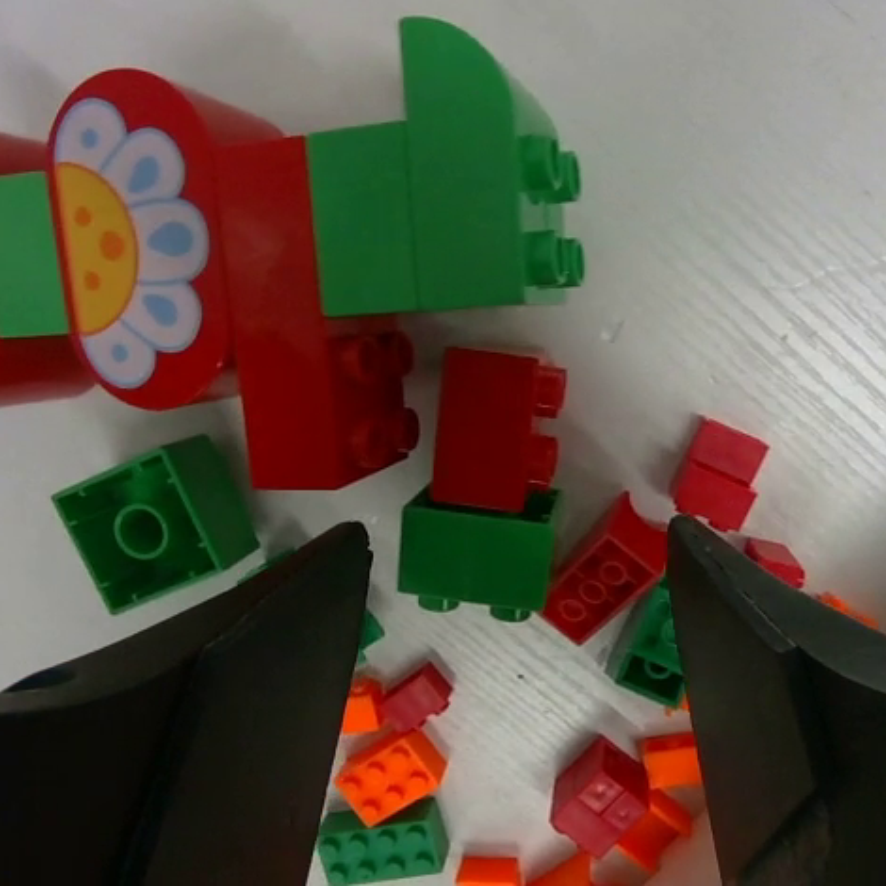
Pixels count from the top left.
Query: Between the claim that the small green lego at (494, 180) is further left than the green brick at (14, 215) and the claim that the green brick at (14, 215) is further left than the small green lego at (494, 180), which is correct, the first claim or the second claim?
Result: the second claim
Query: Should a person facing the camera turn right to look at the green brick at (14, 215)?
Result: yes
